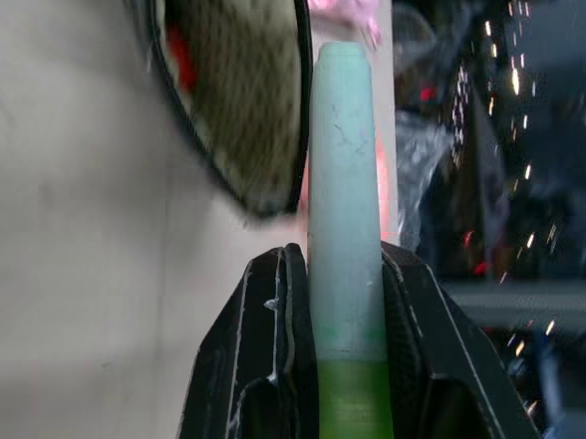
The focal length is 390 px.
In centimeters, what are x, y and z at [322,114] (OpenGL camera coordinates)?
(0.7, 2.5, -9.3)

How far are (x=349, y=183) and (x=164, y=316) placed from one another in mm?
168

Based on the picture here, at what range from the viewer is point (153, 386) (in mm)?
205

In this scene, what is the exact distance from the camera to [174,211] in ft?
0.758

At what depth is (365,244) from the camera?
8.0 centimetres

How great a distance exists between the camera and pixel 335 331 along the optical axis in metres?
0.073

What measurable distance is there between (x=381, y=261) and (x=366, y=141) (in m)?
0.029

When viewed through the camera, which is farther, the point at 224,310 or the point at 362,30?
the point at 362,30

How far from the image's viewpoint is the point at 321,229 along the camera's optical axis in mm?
83

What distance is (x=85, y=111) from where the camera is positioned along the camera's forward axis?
0.189 m

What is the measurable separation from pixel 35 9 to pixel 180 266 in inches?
5.73

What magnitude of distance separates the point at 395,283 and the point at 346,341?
14 mm

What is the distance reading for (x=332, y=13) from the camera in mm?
369

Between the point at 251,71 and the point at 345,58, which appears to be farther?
the point at 251,71

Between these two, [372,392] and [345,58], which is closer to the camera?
[372,392]

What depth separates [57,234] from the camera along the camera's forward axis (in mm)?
172

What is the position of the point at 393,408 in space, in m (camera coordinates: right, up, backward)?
(0.018, -0.033, -0.068)
